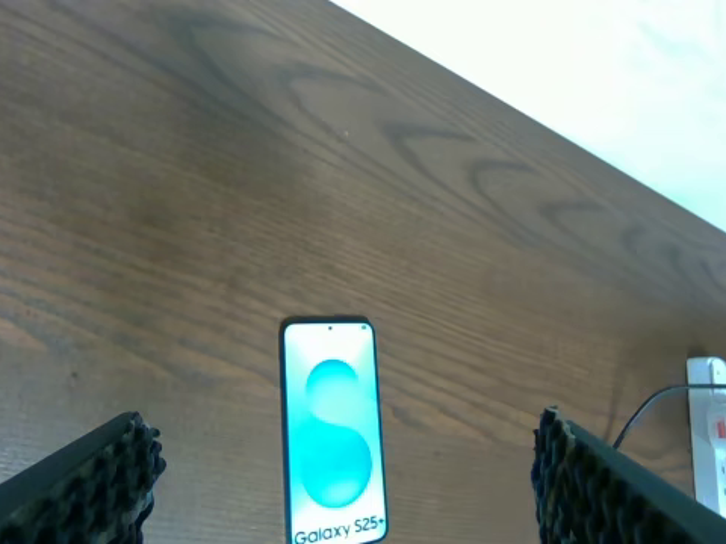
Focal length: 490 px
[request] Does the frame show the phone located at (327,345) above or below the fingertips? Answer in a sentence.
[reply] In the frame, the phone located at (327,345) is above the fingertips.
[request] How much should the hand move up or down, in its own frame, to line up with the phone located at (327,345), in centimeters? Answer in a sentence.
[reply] It's 13.3 cm down in the gripper's frame.
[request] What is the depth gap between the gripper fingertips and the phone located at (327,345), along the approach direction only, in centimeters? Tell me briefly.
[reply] Roughly 22.8 cm ahead of the tips.
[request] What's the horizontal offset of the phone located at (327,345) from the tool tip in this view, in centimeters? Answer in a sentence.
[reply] I'd say 1.7 cm to the left.
